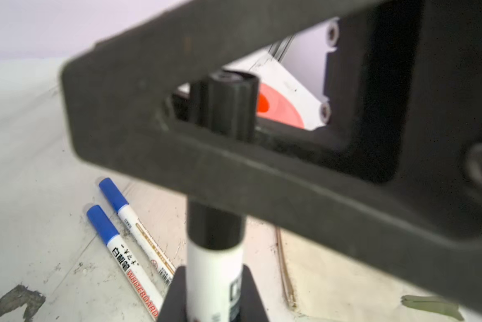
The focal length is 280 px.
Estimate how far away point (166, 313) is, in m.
0.06
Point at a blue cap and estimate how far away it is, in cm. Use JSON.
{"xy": [103, 227], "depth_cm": 25.2}
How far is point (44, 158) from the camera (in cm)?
28.8
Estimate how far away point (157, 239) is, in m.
0.27
